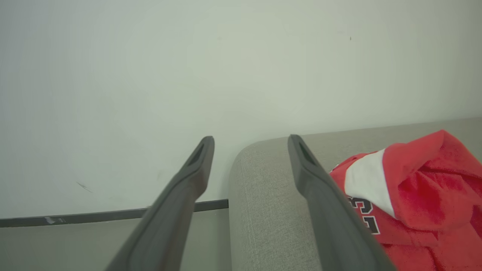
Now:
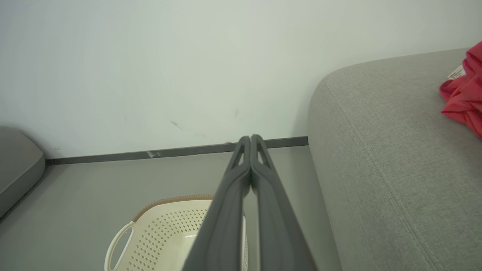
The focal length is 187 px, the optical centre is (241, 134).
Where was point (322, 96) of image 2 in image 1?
[236, 172]
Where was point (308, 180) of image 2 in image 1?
[230, 251]
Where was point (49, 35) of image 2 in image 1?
out of view
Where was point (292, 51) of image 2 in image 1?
[212, 124]
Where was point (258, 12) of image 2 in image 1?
[178, 87]
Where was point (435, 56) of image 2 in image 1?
[326, 141]
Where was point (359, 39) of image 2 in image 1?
[270, 118]
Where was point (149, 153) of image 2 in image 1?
[48, 218]
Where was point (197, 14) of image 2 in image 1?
[112, 81]
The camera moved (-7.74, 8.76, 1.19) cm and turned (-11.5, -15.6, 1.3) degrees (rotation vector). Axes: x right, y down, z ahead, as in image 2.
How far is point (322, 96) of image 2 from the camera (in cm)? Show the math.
Same point in image 1: (236, 172)
Lens distortion: small
Corrected for the turn = (236, 172) rotated by (11.5, 15.6, -1.3) degrees = (288, 134)
Disparity in y = 134 - 96 = 38 px
Pixels from centre = 134 - 134 = 0 px
Depth = (focal length * move down - pixels from centre * move ahead) / disparity = (187 * 8.76 - 0 * 1.19) / 38 = (1638.12 - 0) / 38 = 1638.12 / 38 = 43.1 cm
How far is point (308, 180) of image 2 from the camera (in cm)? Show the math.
Same point in image 1: (230, 251)
Lens distortion: small
Corrected for the turn = (230, 251) rotated by (11.5, 15.6, -1.3) degrees = (282, 205)
Disparity in x = 282 - 308 = -26 px
Pixels from centre = 282 - 241 = 41 px
Depth = (focal length * move right - pixels from centre * move ahead) / disparity = (187 * (-7.74) - 41 * 1.19) / (-26) = (-1447.38 - 48.79) / (-26) = -1496.17 / (-26) = 57.5 cm
